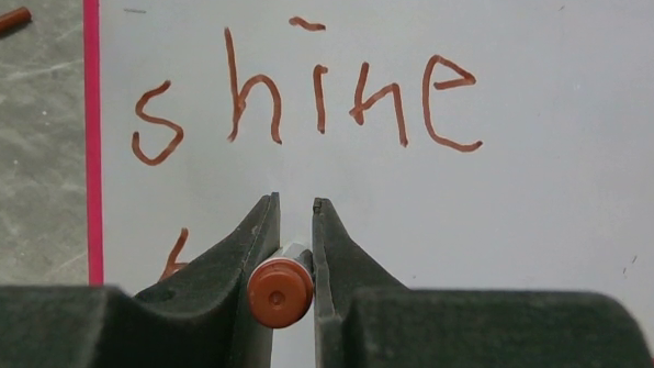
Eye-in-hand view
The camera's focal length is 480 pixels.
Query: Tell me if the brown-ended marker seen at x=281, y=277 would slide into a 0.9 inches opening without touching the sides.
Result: Yes
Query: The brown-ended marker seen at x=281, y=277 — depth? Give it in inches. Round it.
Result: 3 inches
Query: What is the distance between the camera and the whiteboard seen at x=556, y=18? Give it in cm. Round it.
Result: 23 centimetres
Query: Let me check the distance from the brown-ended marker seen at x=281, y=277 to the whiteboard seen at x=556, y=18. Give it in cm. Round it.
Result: 21 centimetres
